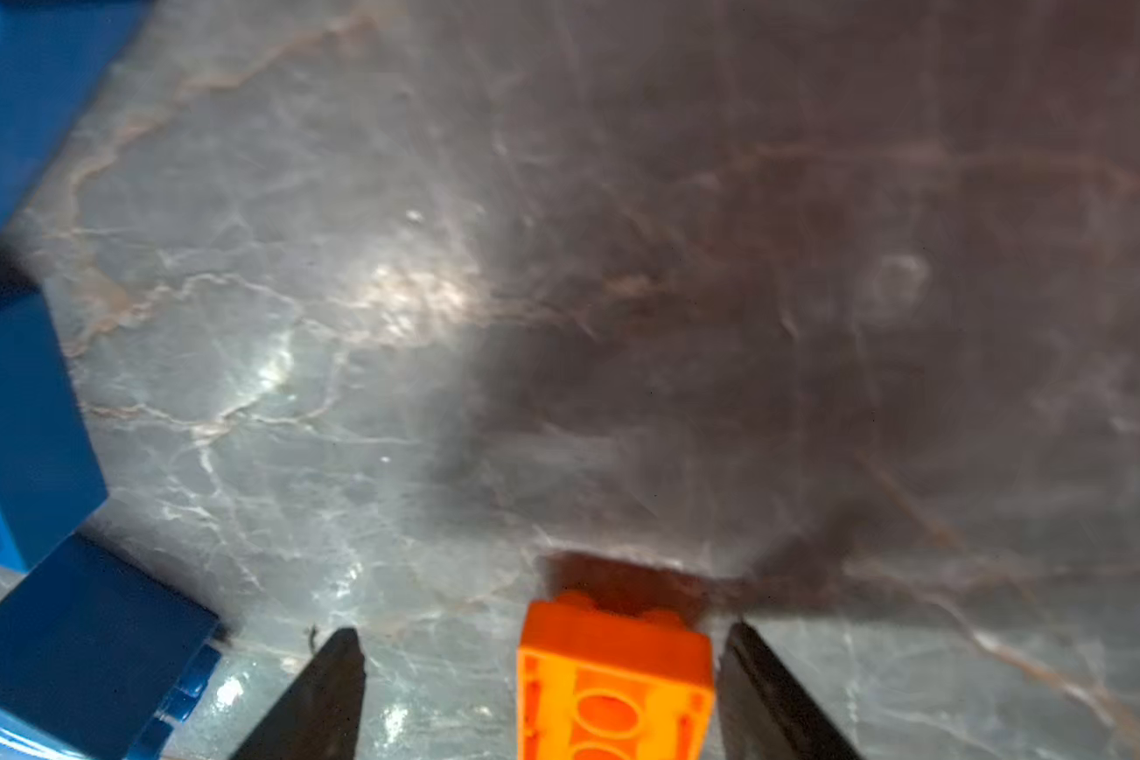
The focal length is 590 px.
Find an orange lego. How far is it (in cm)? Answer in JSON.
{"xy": [612, 678], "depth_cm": 9.6}
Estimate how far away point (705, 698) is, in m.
0.092
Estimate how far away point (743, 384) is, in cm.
8.2
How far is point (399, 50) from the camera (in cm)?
7.1
